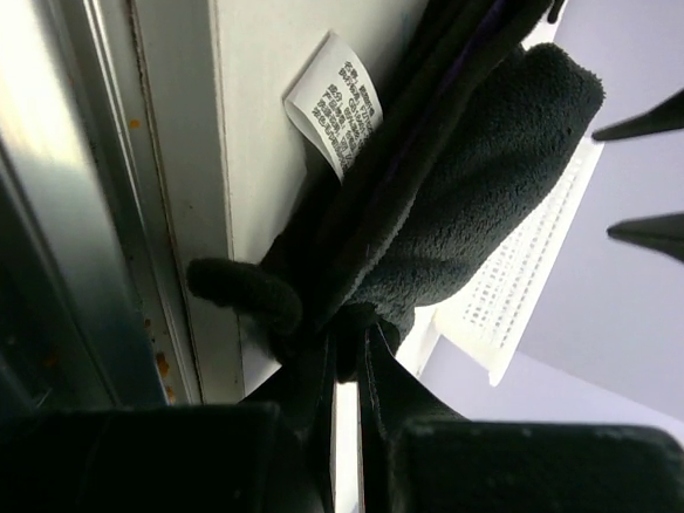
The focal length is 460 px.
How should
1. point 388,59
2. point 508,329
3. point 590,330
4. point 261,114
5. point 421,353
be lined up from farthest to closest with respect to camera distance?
point 590,330, point 421,353, point 508,329, point 388,59, point 261,114

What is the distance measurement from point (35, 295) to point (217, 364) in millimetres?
76

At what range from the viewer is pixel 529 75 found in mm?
144

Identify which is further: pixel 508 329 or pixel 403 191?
pixel 508 329

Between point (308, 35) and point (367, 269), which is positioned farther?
point (367, 269)

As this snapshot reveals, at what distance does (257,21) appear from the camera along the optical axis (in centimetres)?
7.8

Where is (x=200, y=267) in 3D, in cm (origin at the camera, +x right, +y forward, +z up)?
(-3.0, 9.8, -0.2)

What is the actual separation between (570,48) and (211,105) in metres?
0.728

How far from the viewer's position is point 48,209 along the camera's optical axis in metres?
0.054

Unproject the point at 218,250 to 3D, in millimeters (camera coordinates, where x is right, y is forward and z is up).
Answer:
(-27, 100, 1)

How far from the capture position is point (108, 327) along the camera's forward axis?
69mm

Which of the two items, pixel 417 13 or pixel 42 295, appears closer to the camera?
pixel 42 295

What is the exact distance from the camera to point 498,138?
0.476ft

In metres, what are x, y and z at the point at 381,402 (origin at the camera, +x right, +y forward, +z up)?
(0.007, 0.079, -0.025)

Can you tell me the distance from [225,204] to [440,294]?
95 millimetres

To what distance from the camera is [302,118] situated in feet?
0.327

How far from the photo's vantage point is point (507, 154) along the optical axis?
14.8 centimetres

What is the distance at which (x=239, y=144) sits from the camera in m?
0.087

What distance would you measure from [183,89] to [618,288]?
0.911 m

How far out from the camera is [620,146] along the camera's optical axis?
0.696 meters

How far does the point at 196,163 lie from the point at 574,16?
0.720 metres

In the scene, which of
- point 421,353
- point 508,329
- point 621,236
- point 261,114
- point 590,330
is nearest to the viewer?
point 261,114

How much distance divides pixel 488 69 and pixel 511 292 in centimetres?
47.0
